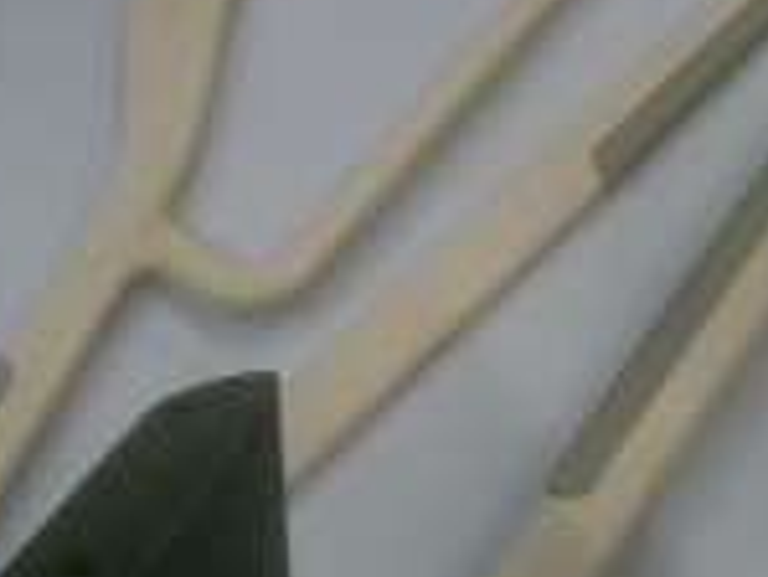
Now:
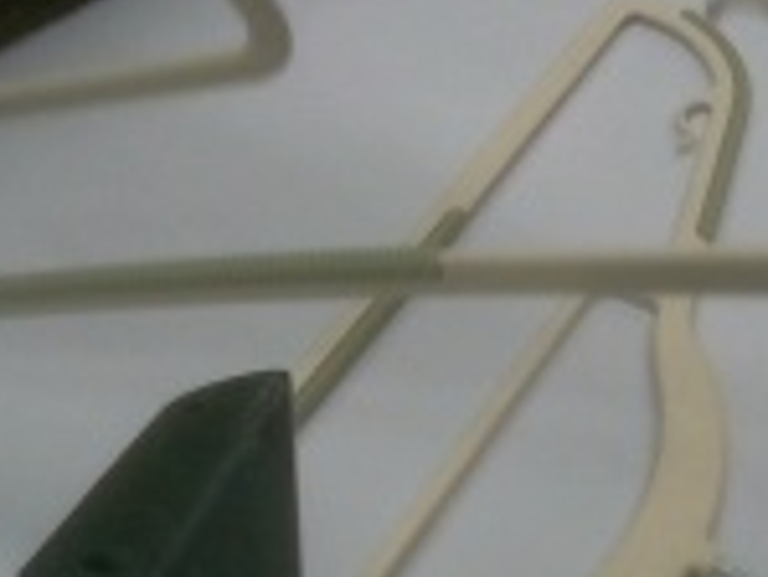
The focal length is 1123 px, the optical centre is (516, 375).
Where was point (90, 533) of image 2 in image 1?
on the gripper
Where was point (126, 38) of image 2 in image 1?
out of view
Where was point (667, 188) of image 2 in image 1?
out of view
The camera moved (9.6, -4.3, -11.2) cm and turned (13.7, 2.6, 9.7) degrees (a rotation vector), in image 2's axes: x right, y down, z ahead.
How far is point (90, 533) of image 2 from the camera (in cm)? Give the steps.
Same point in image 1: it moves with the camera, so can't triangulate
Estimated depth ≈ 7.2 cm
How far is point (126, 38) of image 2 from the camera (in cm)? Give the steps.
Same point in image 1: out of view, so can't triangulate
Estimated depth ≈ 43.0 cm
